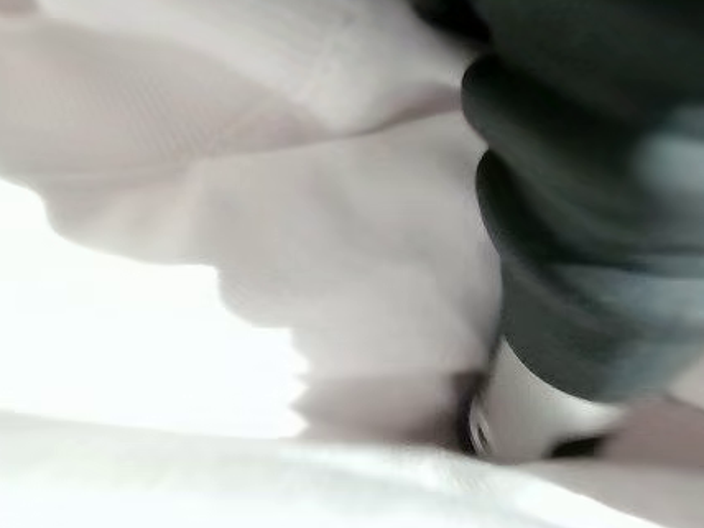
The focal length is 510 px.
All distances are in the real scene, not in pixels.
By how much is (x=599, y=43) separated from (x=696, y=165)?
0.02 m

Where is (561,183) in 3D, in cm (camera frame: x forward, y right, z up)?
(6.9, 2.8, 1.0)

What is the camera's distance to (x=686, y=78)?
53 millimetres

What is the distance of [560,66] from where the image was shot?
63 millimetres

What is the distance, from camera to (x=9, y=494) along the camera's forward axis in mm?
83

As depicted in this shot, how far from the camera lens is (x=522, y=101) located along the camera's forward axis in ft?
0.23

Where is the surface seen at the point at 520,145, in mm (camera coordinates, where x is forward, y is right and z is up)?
(71, 23, 16)

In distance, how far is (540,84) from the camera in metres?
0.07

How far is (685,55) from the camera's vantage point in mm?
52

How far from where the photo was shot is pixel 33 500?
0.08 metres

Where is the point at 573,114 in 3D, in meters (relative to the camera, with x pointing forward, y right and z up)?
(0.065, 0.028, 0.018)

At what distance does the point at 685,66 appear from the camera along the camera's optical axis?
0.174 feet

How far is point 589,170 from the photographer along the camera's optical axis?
0.214 ft
